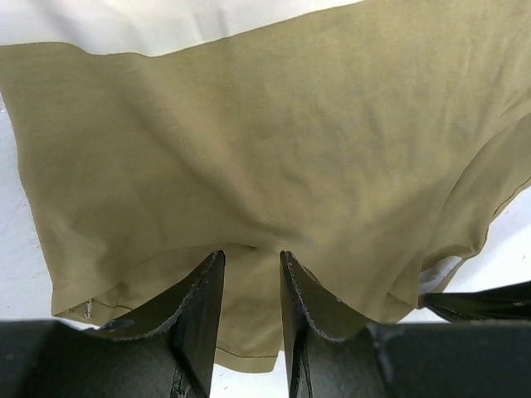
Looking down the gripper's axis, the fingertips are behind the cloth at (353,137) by 5 cm.
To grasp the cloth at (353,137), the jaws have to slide right.
